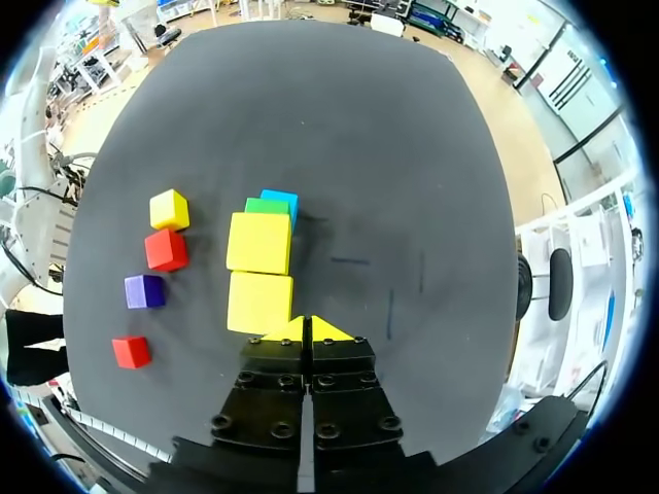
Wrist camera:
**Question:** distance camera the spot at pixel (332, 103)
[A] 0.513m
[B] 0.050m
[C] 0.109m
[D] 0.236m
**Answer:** [D]

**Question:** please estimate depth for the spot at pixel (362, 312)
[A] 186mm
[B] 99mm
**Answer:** [A]

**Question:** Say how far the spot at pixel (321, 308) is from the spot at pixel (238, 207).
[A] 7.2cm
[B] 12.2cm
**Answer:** [B]

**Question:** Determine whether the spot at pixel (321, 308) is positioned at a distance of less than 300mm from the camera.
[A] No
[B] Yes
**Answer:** [B]

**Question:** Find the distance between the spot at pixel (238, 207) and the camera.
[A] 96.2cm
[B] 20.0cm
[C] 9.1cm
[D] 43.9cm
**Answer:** [B]

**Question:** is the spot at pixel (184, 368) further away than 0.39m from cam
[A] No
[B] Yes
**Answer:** [A]

